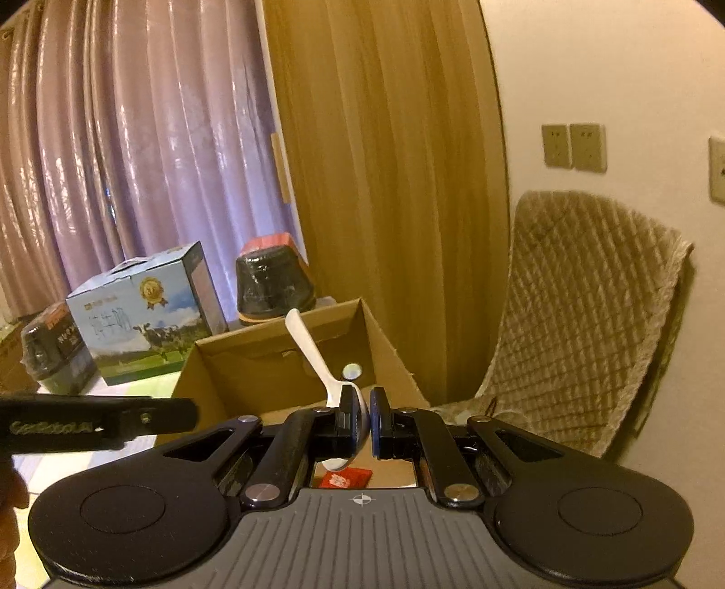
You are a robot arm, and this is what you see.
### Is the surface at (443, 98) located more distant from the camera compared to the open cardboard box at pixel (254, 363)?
Yes

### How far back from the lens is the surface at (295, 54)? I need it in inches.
20.6

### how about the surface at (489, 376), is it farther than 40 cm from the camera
Yes

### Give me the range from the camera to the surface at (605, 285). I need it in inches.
17.7

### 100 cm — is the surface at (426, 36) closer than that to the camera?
Yes

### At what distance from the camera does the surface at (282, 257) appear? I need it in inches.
19.5

